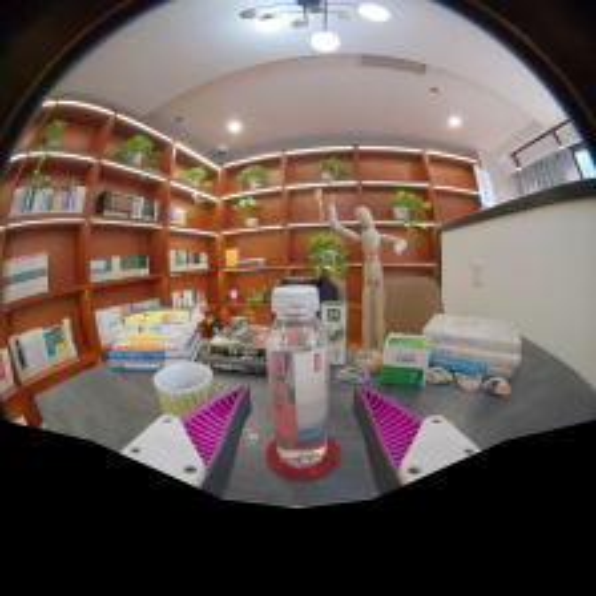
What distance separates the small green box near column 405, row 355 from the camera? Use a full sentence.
Along the camera's viewing axis, the small green box near column 405, row 355 is 0.30 meters out.
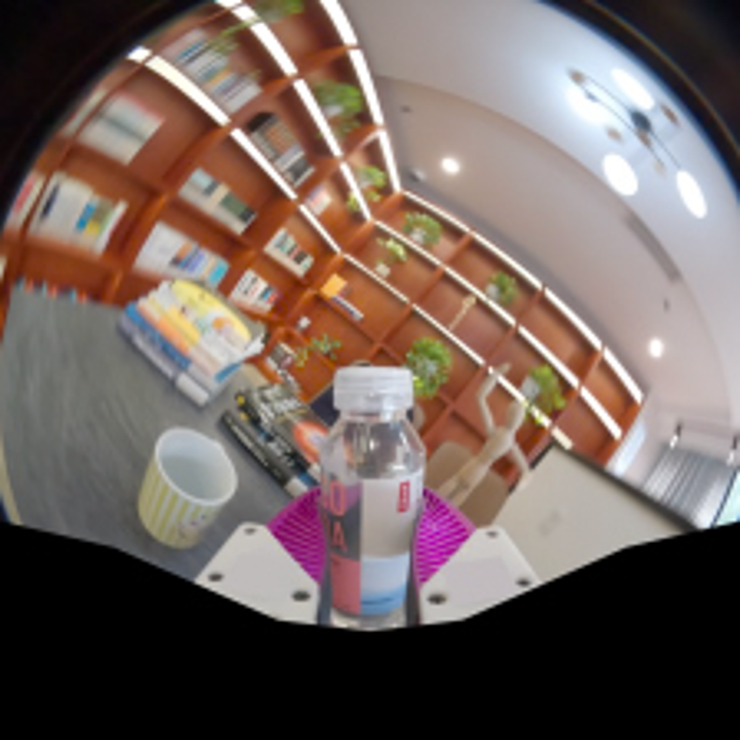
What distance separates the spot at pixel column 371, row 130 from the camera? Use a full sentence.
Along the camera's viewing axis, the spot at pixel column 371, row 130 is 1.59 meters out.
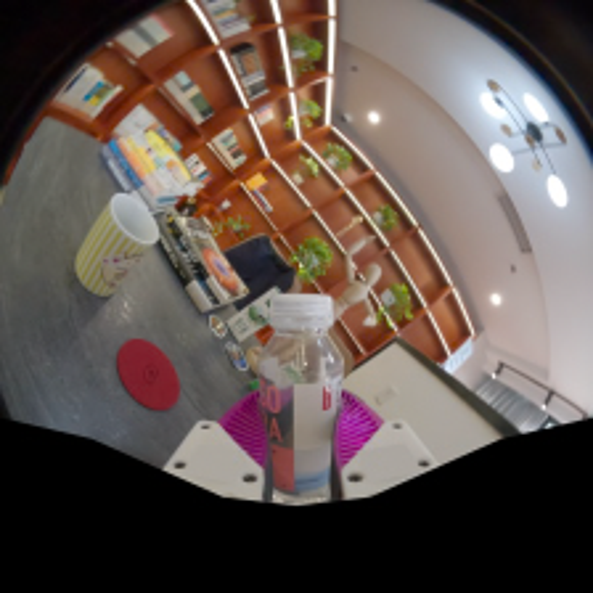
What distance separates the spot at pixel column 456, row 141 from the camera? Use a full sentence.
Along the camera's viewing axis, the spot at pixel column 456, row 141 is 1.13 meters out.
